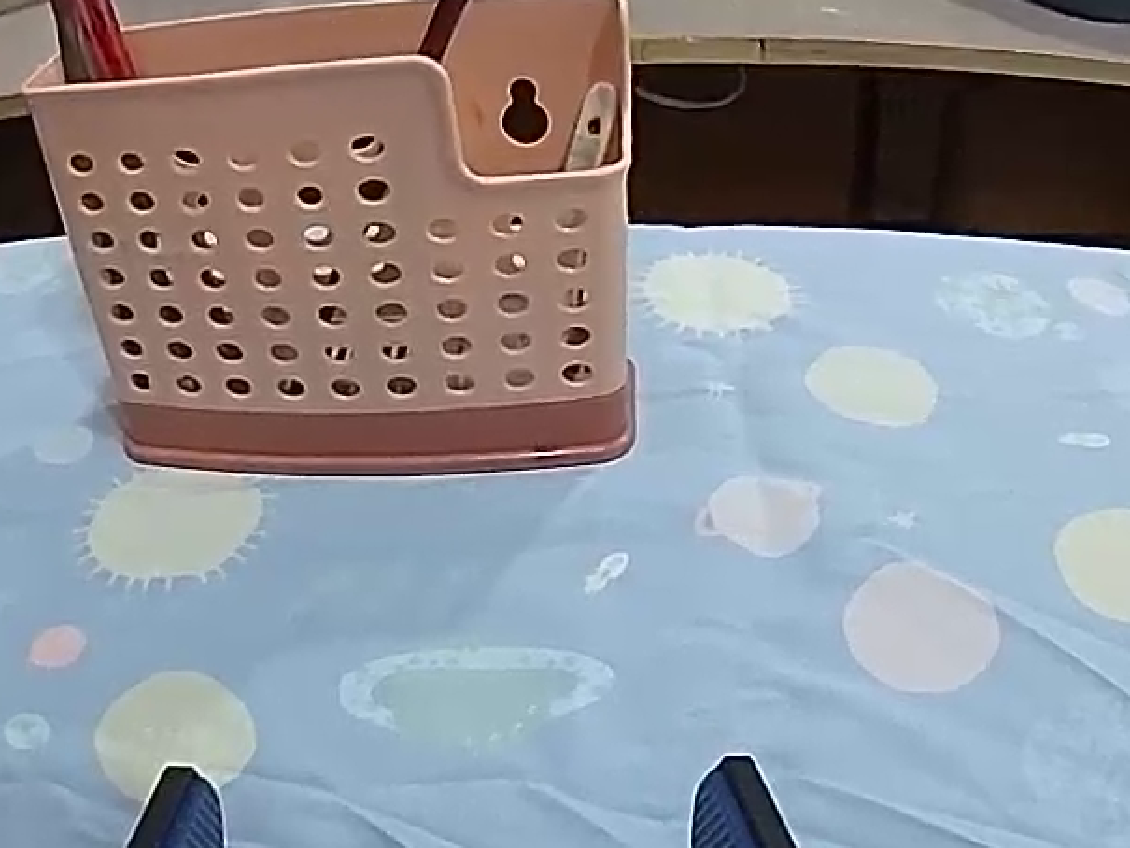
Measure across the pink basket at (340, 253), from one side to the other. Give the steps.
Real size ≈ 16.1 cm
Opposite edges: (324, 5), (349, 470)
Size in pixels = √((349 - 324)² + (470 - 5)²) = 466 px
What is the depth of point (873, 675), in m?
0.313
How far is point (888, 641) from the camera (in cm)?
32.3
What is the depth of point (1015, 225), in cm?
84.2
